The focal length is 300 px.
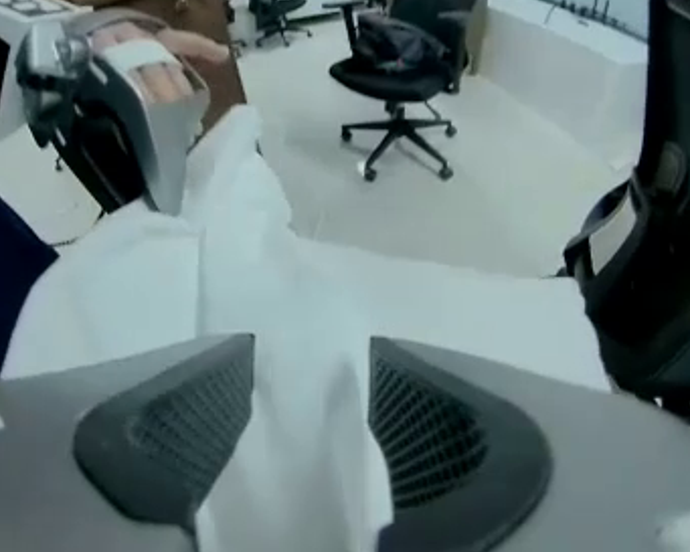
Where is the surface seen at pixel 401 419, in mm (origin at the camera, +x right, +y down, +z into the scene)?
(19, 49, 103)

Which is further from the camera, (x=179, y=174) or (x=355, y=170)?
(x=355, y=170)

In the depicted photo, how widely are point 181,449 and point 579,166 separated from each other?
1.977 m

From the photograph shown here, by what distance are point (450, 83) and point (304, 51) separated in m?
2.097

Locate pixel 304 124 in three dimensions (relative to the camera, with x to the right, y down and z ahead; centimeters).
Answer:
(-24.9, -94.9, 174.1)

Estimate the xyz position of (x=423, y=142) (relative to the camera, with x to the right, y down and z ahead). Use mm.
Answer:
(415, -656, 1425)

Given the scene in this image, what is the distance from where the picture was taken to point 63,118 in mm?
129

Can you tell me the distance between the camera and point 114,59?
116mm

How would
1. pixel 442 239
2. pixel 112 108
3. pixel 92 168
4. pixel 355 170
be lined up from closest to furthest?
1. pixel 112 108
2. pixel 92 168
3. pixel 442 239
4. pixel 355 170

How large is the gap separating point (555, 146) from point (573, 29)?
834 mm

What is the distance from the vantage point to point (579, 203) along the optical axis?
1.286m

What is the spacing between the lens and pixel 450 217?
1.308 meters

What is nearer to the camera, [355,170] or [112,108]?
[112,108]

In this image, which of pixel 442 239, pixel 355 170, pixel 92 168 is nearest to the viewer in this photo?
pixel 92 168

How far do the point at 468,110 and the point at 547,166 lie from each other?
2.113 feet

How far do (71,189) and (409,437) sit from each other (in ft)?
7.785

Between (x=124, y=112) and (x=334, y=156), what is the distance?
1.529m

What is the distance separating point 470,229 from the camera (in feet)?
4.159

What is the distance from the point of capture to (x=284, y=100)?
1.932m

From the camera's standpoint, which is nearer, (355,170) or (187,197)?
(187,197)

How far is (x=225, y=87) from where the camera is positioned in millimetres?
672

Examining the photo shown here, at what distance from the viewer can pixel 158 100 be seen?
13.9 cm

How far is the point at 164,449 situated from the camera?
0.079m
